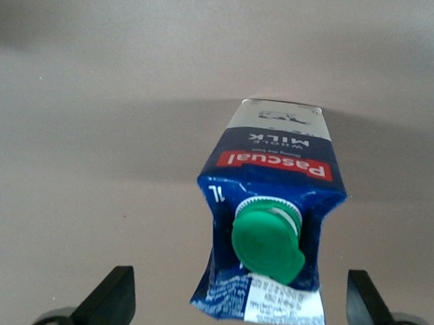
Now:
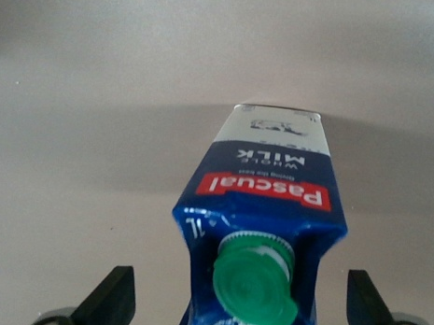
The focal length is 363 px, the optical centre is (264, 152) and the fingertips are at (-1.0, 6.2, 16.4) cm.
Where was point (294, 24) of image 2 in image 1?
[298, 26]
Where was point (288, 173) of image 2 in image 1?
[295, 152]
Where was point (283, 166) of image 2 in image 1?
[290, 147]
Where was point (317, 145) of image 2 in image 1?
[320, 132]
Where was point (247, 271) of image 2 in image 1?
[261, 228]
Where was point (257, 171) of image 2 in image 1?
[267, 150]
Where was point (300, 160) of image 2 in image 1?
[304, 142]
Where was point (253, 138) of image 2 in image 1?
[262, 125]
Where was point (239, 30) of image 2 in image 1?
[247, 30]
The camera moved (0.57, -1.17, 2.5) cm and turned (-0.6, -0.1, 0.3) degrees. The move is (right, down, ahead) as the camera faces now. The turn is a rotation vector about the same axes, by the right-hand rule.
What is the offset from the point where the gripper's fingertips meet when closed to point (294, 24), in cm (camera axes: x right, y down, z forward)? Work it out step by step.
In image 1: (298, 26)
Lens distortion: small
With the camera's turn undone = (298, 26) rotated by (0.6, 0.1, -0.3) degrees = (298, 22)
Parallax in x = 298 - 294 = 4 px, too small to triangulate
Depth ≈ 29.1 cm
Right of the camera = (x - centre x) · depth / focal length = (294 - 264) · 29.1 / 363 = 2.4 cm
Down from the camera = (y - centre y) · depth / focal length = (24 - 152) · 29.1 / 363 = -10.3 cm
Offset = (right, down, depth) - fingertips = (2.4, -10.3, 29.1) - (-1.0, 6.2, 16.4) = (3.4, -16.5, 12.7) cm
Between the fingers? no
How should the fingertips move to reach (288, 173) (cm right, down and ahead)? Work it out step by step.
In image 1: (295, 152)
Lens distortion: small
With the camera's turn undone = (295, 152) rotated by (0.6, 0.1, -0.3) degrees = (296, 148)
Parallax in y = 148 - 173 = -25 px
Pixels from centre = 148 - 152 = -4 px
Depth = (focal length · move down - pixels from centre · move ahead) / parallax = (363 · (-1.17) - (-4) · 2.5) / (-25) = (-424.71 - (-10)) / (-25) = -414.71 / (-25) = 16.6 cm
Right of the camera = (x - centre x) · depth / focal length = (288 - 264) · 16.6 / 363 = 1.1 cm
Down from the camera = (y - centre y) · depth / focal length = (173 - 152) · 16.6 / 363 = 1.0 cm
Offset = (right, down, depth) - fingertips = (1.1, 1.0, 16.6) - (-1.0, 6.2, 16.4) = (2.1, -5.2, 0.2) cm
Between the fingers? no
